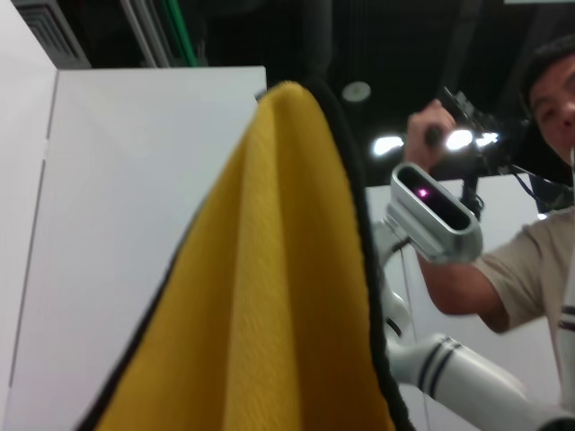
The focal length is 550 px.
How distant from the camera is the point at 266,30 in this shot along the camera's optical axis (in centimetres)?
311.5

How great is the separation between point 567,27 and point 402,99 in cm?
119.5

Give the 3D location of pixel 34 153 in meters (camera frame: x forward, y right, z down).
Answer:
(0.919, -0.411, -0.107)

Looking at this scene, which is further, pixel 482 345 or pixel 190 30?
pixel 190 30

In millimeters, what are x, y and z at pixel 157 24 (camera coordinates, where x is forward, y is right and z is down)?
(2595, -584, -913)

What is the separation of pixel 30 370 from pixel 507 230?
3.905 ft

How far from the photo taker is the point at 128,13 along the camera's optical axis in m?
2.467

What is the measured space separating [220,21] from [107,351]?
2.485 meters

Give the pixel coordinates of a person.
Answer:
(539, 252)

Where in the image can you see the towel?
[270,297]

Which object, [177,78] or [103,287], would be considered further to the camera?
[177,78]

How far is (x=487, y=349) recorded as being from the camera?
52.93 inches

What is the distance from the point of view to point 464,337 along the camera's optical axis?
1.352 meters

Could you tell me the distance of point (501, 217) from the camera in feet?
4.907

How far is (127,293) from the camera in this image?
0.853 metres

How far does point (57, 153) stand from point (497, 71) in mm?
3654

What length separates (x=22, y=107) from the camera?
89.4 centimetres

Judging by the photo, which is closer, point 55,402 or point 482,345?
point 55,402

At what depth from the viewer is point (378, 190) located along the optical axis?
1.643 metres
